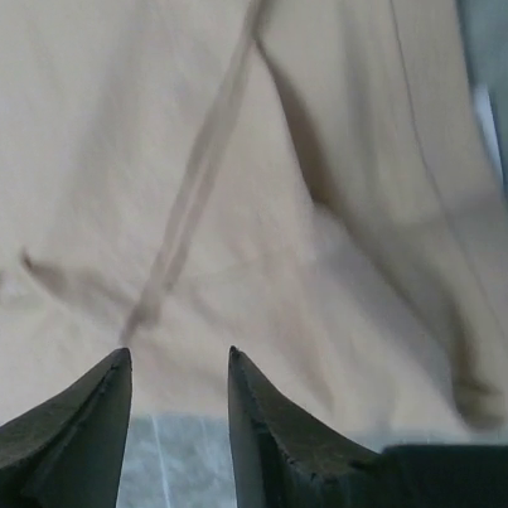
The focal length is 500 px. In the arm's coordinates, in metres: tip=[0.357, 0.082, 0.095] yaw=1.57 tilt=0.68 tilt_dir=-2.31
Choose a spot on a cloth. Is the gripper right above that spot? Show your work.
Cloth: at (160, 188)
Spot straight below the gripper: (284, 273)
Offset right in the picture ≈ -0.063 m
Offset up in the picture ≈ 0.031 m
Picture right, in the arm's axes = (cos(yaw), sin(yaw)) = (cos(1.57), sin(1.57)) = (0.001, 1.000)
Picture up, in the arm's axes = (-sin(yaw), cos(yaw)) = (-1.000, 0.001)
Move = offset right × picture right + offset up × picture up = -0.063 × (0.001, 1.000) + 0.031 × (-1.000, 0.001) = (-0.031, -0.063) m
Target = tip + move = (0.357, 0.082) + (-0.031, -0.063) = (0.326, 0.019) m
Distance to move = √((-0.031)² + (-0.063)²) = 0.070 m
Lined up (within 0.02 m)? 0.070 ≥ 0.02, so no
